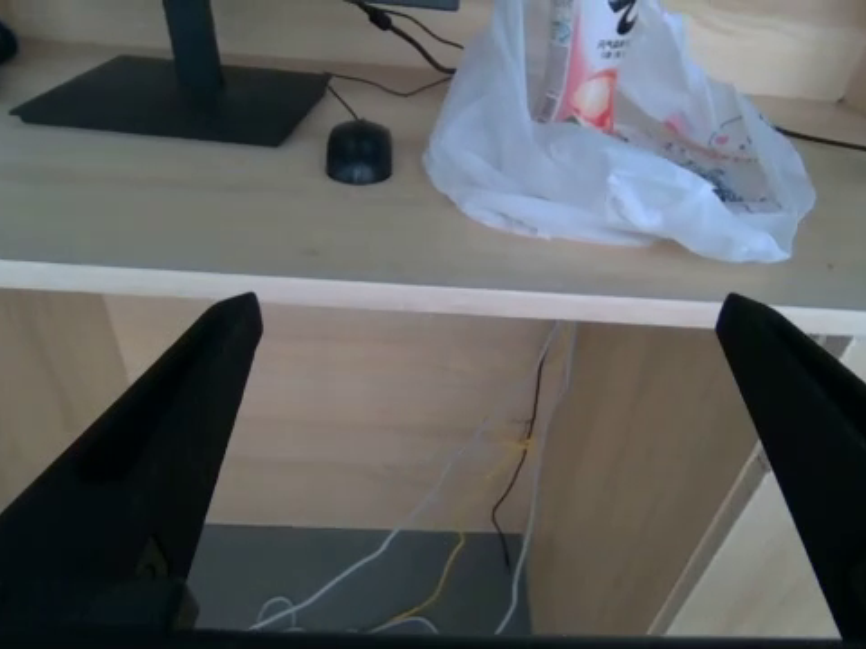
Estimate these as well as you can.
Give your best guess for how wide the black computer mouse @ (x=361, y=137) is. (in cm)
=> Just about 4.9 centimeters.
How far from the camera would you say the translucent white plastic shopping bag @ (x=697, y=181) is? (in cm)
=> Estimated at 34.0 centimeters.
